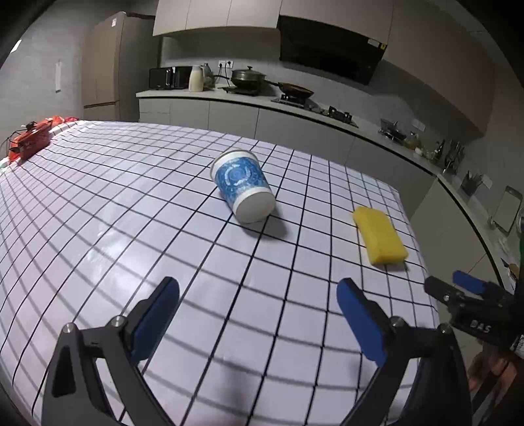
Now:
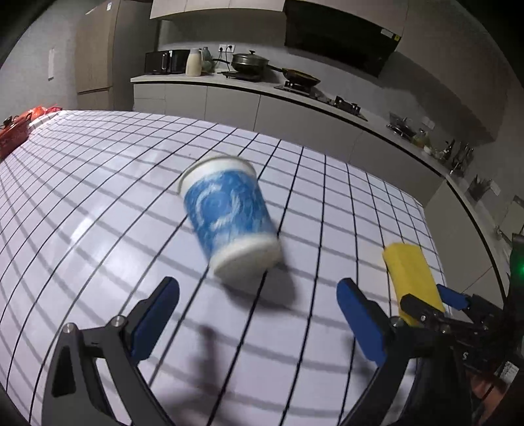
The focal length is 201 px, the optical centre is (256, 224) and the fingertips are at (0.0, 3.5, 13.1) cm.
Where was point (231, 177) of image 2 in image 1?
[244, 160]
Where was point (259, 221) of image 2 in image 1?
[261, 181]
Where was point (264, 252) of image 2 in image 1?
[265, 198]
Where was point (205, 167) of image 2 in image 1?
[227, 156]
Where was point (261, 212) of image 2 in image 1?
[263, 177]
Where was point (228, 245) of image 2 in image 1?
[245, 192]
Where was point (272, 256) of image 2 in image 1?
[270, 205]
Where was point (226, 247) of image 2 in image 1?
[244, 193]
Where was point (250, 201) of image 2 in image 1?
[256, 172]
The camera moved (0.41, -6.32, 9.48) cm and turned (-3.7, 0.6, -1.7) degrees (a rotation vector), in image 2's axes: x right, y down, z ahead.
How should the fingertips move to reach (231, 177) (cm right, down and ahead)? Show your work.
Match in image 1: (244, 160)
Lens distortion: too large to triangulate
Estimated depth ≈ 15.1 cm
Right of the camera = (x - centre x) · depth / focal length = (231 - 256) · 15.1 / 201 = -1.9 cm
Down from the camera = (y - centre y) · depth / focal length = (177 - 224) · 15.1 / 201 = -3.5 cm
Offset = (right, down, depth) - fingertips = (-1.9, -3.5, 15.1) - (0.0, 3.5, 13.1) = (-1.9, -7.0, 2.0) cm
Would the fingertips close on that exact spot? no
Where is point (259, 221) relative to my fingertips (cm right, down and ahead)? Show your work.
Match in image 1: (261, 181)
Lens distortion: small
Without the rotation = (261, 181) rotated by (3.7, -0.6, 1.7) degrees = (260, 167)
Parallax in y = 167 - 221 = -54 px
Pixels from centre = 167 - 224 = -57 px
Depth = (focal length · move down - pixels from centre · move ahead) / parallax = (201 · (-6.32) - (-57) · 9.48) / (-54) = (-1270.32 - (-540.36)) / (-54) = -729.96 / (-54) = 13.5 cm
Right of the camera = (x - centre x) · depth / focal length = (259 - 256) · 13.5 / 201 = 0.2 cm
Down from the camera = (y - centre y) · depth / focal length = (221 - 224) · 13.5 / 201 = -0.2 cm
Offset = (right, down, depth) - fingertips = (0.2, -0.2, 13.5) - (0.0, 3.5, 13.1) = (0.2, -3.7, 0.4) cm
Would the fingertips close on that exact spot? no
